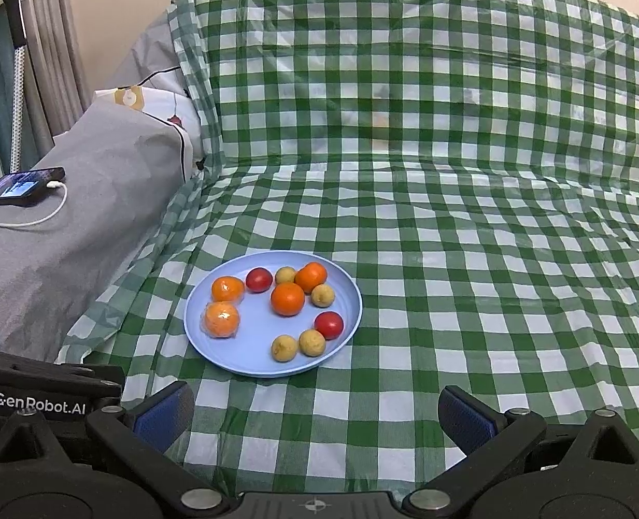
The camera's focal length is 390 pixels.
(1) Tell me the distance from the camera to the light blue plate. Write "can't see it" for anything that's not in the picture.
Solution: 38.4 cm
(2) Please verify whether the lens is less than 20 cm from point [362, 328].
Solution: no
